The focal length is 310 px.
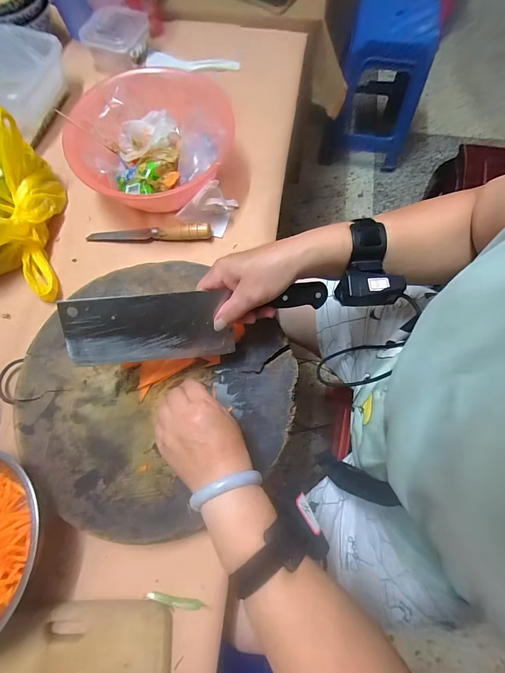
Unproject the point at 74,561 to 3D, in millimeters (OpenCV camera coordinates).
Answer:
(-223, 282, 392)

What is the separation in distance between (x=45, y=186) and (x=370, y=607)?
76.5 centimetres

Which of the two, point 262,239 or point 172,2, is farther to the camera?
point 172,2

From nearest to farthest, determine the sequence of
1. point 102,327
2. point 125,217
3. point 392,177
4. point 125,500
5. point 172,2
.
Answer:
1. point 102,327
2. point 125,500
3. point 125,217
4. point 172,2
5. point 392,177

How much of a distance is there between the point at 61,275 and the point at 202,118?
0.36m

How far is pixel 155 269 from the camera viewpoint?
17.97 inches

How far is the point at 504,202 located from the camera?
0.917ft

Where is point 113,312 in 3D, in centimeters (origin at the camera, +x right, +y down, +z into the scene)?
(-14.7, -2.6, 33.0)

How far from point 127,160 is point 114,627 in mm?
641

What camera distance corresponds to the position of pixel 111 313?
1.082 ft

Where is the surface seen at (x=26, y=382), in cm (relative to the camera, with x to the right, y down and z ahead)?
(-30.1, 6.2, 41.6)

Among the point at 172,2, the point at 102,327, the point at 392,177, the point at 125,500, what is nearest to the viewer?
the point at 102,327

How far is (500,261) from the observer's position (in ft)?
0.70

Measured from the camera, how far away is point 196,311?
0.35 m

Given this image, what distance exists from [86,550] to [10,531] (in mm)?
90

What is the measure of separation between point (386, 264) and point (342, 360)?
0.720 ft

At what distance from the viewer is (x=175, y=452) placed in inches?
12.37

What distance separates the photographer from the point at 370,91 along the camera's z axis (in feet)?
4.83

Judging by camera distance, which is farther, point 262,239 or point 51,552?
point 262,239

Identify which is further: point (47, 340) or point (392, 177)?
point (392, 177)

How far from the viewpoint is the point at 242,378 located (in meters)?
0.41

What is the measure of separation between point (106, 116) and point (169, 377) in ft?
1.46

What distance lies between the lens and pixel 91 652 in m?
0.35
